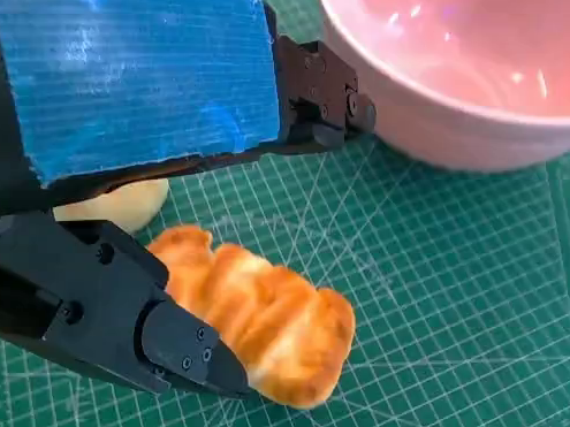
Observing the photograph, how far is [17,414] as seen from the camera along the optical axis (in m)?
0.217

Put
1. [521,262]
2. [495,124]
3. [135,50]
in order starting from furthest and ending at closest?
[521,262]
[495,124]
[135,50]

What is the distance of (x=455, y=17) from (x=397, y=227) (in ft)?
0.566

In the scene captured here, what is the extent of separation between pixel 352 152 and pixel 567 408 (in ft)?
0.609

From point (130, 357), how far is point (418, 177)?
9.50 inches

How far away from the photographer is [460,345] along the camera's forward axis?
238 millimetres

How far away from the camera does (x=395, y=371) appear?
23.1 centimetres

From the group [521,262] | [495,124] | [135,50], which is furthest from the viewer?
[521,262]

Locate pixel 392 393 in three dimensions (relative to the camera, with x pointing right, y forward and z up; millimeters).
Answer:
(54, 226, -91)

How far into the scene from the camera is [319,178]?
289 mm

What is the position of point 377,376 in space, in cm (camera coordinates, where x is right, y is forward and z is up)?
(4.7, 23.0, -8.4)

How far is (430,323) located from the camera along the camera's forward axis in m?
0.244

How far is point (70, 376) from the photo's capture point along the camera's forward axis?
0.226 meters

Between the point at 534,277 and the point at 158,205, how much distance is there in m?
0.223

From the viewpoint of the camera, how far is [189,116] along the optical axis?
0.068m

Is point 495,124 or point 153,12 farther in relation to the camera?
point 495,124

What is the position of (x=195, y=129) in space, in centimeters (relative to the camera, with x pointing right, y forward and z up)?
(-1.4, 6.9, 1.3)

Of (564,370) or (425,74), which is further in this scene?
(425,74)

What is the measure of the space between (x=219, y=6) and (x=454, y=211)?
0.240 metres

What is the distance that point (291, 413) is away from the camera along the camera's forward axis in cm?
22.0

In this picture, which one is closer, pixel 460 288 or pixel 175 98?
pixel 175 98

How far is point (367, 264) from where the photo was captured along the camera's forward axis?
0.260 m

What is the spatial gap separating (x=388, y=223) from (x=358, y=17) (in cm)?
14.8
